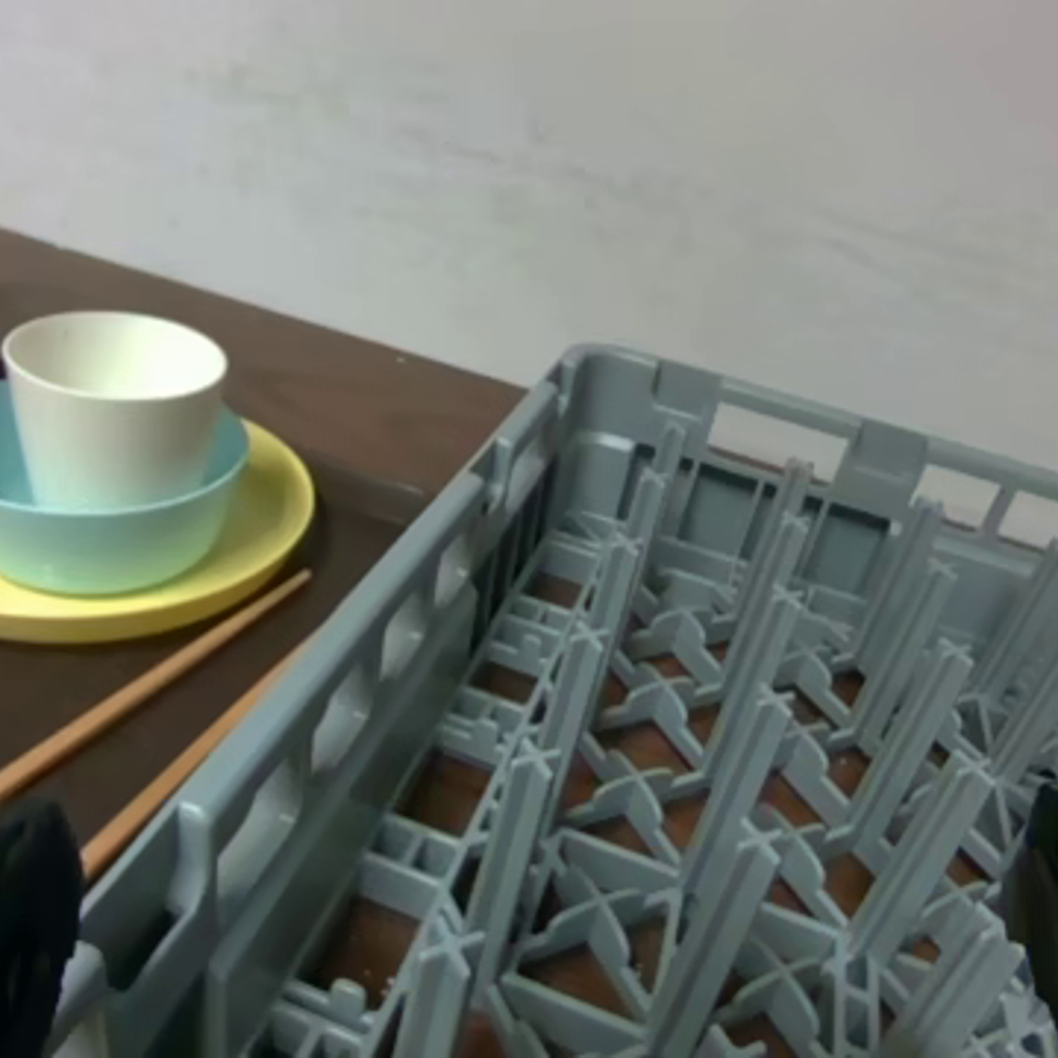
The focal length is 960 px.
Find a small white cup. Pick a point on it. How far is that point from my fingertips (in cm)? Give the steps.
Where the fingertips would meet: pixel (527, 875), depth: about 9.5 cm
Small white cup: pixel (116, 371), depth: about 36.9 cm
Ahead = object depth - fingertip depth = 36.9 - 9.5 = 27.4 cm
Right of the fingertips: about -16.0 cm
Down from the fingertips: about -9.4 cm
Straight-line distance = sqrt(ahead^2 + right^2 + down^2) = sqrt(27.4^2 + (-16.0)^2 + (-9.4)^2) = 33.1 cm
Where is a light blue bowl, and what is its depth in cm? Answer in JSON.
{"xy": [72, 553], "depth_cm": 34.4}
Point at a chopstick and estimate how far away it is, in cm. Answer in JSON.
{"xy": [130, 695], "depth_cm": 32.4}
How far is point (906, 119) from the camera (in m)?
0.502
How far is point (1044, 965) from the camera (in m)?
0.091
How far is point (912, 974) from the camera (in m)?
0.277
